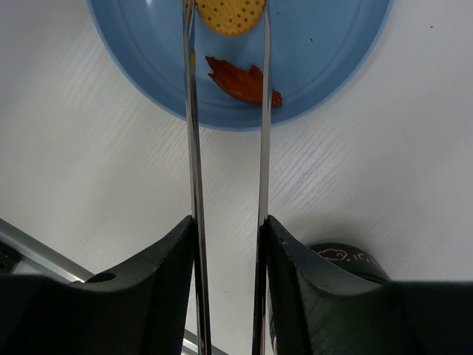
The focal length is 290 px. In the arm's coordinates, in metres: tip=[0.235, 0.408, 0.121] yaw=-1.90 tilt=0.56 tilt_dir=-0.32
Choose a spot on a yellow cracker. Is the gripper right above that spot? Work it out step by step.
Yellow cracker: at (230, 18)
Going straight down, the gripper lands at: (231, 165)
Offset right in the image ≈ 0.000 m
Offset up in the image ≈ 0.111 m
Image right, in the arm's axes = (cos(yaw), sin(yaw)) = (cos(-1.90), sin(-1.90)) = (-0.323, -0.946)
Image up, in the arm's axes = (-sin(yaw), cos(yaw)) = (0.946, -0.323)
Move = offset right × image right + offset up × image up = 0.000 × (-0.323, -0.946) + 0.111 × (0.946, -0.323) = (0.105, -0.036) m
New position = tip + move = (0.235, 0.408) + (0.105, -0.036) = (0.340, 0.372) m
Distance to move = √(0.105² + (-0.036)²) = 0.111 m
Lined up (within 0.02 m)? 0.111 ≥ 0.02, so no
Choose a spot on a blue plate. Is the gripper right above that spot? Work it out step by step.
Blue plate: at (324, 38)
Going straight down, the gripper lands at: (231, 165)
Offset right in the image ≈ 0.069 m
Offset up in the image ≈ 0.099 m
Image right, in the arm's axes = (cos(yaw), sin(yaw)) = (cos(-1.90), sin(-1.90)) = (-0.323, -0.946)
Image up, in the arm's axes = (-sin(yaw), cos(yaw)) = (0.946, -0.323)
Move = offset right × image right + offset up × image up = 0.069 × (-0.323, -0.946) + 0.099 × (0.946, -0.323) = (0.071, -0.097) m
New position = tip + move = (0.235, 0.408) + (0.071, -0.097) = (0.306, 0.311) m
Distance to move = √(0.071² + (-0.097)²) = 0.120 m
Lined up (within 0.02 m)? 0.120 ≥ 0.02, so no
